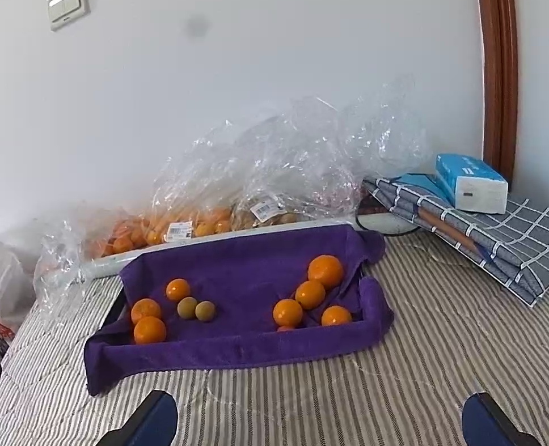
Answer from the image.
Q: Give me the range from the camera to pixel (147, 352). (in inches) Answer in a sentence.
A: Pixel (147, 352) has a depth from the camera of 13.4in.
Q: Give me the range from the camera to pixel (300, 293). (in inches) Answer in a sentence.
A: Pixel (300, 293) has a depth from the camera of 15.0in.
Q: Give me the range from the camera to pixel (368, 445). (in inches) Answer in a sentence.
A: Pixel (368, 445) has a depth from the camera of 9.1in.
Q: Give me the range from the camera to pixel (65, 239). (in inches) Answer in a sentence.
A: Pixel (65, 239) has a depth from the camera of 20.6in.
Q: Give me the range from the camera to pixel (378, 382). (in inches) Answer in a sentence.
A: Pixel (378, 382) has a depth from the camera of 11.3in.
